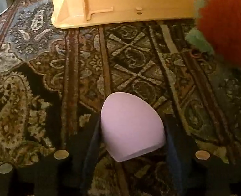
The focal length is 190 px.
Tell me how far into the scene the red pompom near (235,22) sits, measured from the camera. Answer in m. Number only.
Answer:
0.131
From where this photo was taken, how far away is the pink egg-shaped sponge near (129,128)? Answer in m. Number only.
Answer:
0.107
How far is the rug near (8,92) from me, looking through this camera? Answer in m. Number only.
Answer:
0.157
